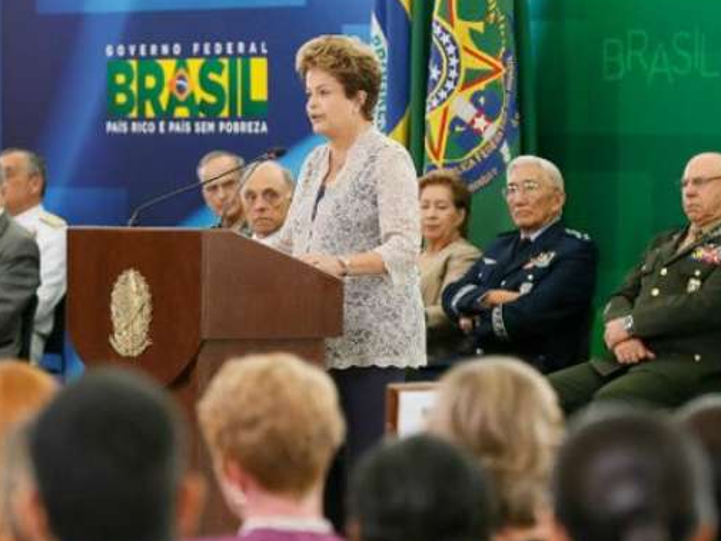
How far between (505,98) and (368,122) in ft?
13.3

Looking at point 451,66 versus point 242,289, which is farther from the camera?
point 451,66

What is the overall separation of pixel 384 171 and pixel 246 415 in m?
4.05

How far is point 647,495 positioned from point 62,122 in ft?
41.0

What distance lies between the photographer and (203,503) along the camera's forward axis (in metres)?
8.30

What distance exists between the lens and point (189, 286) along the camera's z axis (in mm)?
8239

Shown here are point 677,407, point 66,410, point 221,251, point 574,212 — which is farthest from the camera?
point 574,212

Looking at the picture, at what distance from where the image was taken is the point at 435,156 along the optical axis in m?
12.7

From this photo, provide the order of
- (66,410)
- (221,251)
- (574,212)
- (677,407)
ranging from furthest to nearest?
1. (574,212)
2. (677,407)
3. (221,251)
4. (66,410)

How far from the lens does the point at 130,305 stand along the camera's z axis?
8383 millimetres

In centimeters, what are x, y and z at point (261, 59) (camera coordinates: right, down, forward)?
(-45, -94, 1457)

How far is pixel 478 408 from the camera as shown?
4685 mm

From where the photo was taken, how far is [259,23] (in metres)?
14.6

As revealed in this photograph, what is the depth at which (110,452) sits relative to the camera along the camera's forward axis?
9.86 feet

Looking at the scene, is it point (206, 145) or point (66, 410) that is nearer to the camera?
point (66, 410)

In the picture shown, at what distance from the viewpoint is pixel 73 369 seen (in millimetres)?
14301

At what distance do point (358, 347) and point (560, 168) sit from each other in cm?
489

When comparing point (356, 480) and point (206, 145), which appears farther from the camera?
point (206, 145)

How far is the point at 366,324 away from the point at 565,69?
4.85 meters

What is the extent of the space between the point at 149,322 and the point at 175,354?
126 millimetres

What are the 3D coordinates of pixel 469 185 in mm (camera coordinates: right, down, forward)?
(430, -334, 12776)

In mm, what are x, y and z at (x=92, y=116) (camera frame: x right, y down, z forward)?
(-1255, -719, 15229)

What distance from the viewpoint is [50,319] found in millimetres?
11575
